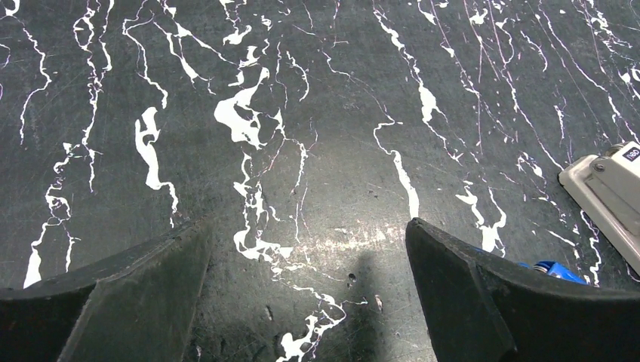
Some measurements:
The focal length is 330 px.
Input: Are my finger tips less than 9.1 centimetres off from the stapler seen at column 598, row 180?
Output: no
